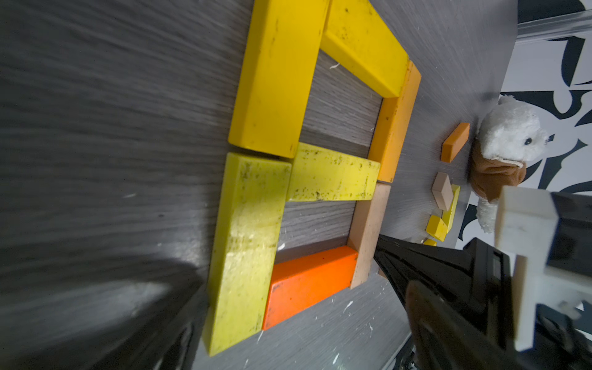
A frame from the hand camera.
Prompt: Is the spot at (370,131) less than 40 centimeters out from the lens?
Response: yes

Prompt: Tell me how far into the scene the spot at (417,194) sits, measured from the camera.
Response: Around 28.6 centimeters.

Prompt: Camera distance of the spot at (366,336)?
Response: The depth is 27.4 centimeters.

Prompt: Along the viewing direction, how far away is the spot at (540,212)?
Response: It's 10.2 centimeters away.

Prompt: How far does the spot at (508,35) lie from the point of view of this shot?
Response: Looks like 48.9 centimeters.

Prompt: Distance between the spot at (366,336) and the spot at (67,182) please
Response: roughly 32.9 centimeters

